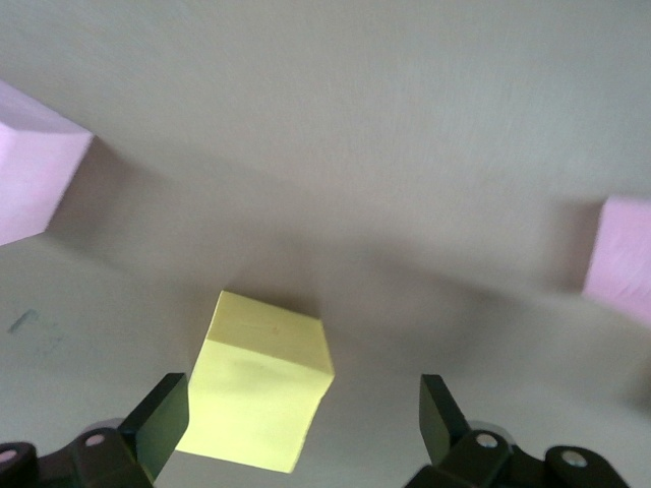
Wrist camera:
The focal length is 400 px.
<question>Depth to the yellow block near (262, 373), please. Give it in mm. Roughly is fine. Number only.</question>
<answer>175</answer>
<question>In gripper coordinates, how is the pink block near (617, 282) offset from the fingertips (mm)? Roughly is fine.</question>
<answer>185 to the right; 35 up; 75 forward</answer>
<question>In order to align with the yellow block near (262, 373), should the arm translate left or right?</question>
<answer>left</answer>
